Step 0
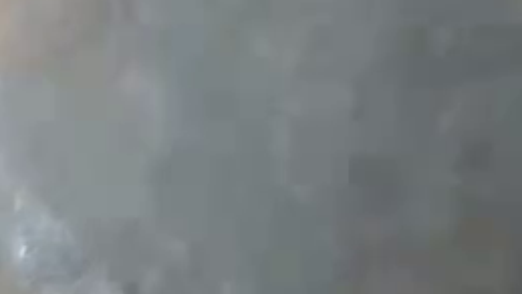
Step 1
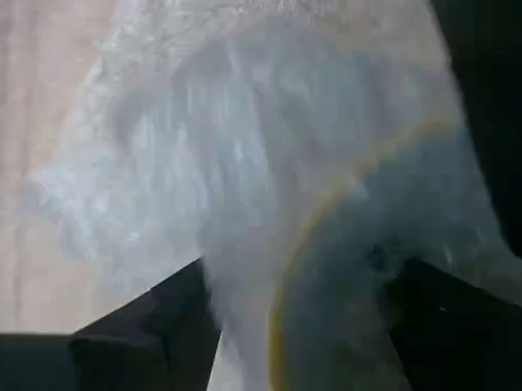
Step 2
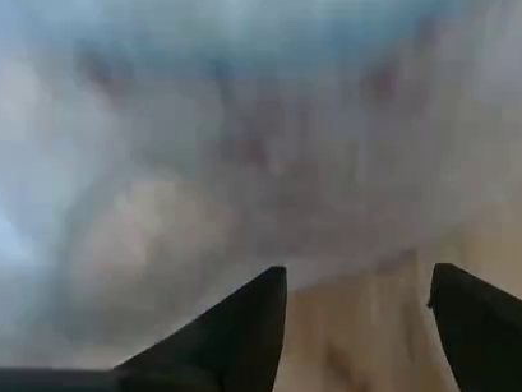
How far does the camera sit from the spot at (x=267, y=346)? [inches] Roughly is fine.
around 3 inches
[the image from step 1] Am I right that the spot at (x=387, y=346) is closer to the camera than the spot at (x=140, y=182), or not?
yes
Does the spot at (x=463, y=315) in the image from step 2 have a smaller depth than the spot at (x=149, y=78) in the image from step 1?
yes
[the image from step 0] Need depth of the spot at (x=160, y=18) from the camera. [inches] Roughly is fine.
around 7 inches
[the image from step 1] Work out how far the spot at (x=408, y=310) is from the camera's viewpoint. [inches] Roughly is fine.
around 3 inches
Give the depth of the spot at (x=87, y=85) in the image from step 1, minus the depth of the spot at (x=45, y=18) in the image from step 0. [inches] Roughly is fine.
-1 inch
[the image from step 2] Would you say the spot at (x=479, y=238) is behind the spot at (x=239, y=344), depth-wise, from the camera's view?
yes
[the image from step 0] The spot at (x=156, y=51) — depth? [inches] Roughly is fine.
around 7 inches
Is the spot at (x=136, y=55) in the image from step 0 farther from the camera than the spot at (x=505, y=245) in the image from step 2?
yes
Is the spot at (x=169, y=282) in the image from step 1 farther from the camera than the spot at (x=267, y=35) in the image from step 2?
no
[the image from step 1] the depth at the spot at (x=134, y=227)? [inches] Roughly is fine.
around 6 inches
